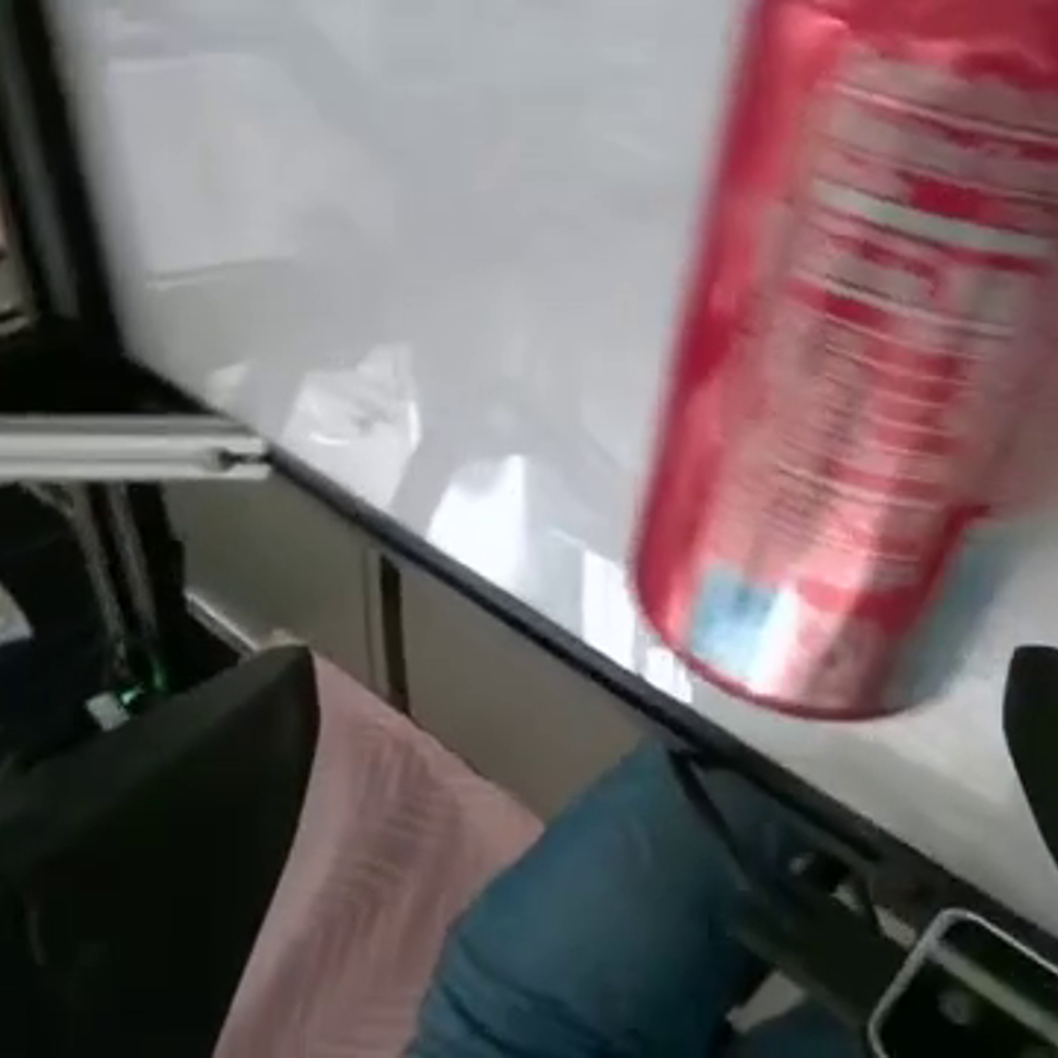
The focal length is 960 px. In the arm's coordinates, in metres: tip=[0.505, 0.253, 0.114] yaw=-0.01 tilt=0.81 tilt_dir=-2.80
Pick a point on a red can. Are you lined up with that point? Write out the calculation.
Red can: pixel (974, 148)
Where the gripper would land if lowered straight down: (857, 554)
Error right in the image ≈ 0.003 m
Error up in the image ≈ 0.053 m
Image right, in the arm's axes = (cos(yaw), sin(yaw)) = (cos(-0.01), sin(-0.01)) = (1.000, -0.010)
Image up, in the arm's axes = (-sin(yaw), cos(yaw)) = (0.010, 1.000)
Move = error right × image right + error up × image up = 0.003 × (1.000, -0.010) + 0.053 × (0.010, 1.000) = (0.004, 0.053) m
New position = tip + move = (0.505, 0.253) + (0.004, 0.053) = (0.509, 0.306) m
Distance to move = √(0.004² + 0.053²) = 0.053 m
Lined up (within 0.02 m)? 0.053 ≥ 0.02, so no
